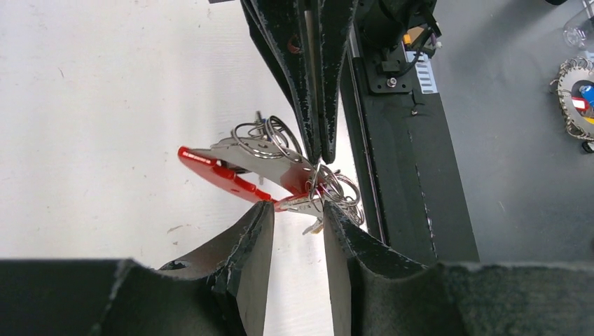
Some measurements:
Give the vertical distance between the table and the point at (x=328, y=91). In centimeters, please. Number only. 27.1
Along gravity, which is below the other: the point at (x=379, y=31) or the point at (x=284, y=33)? point at (x=379, y=31)
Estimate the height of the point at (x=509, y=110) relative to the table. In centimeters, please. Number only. 0.0
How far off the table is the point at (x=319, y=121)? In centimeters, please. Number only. 26.0
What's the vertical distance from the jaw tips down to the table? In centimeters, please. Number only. 22.7
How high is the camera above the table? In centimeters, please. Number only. 37.4
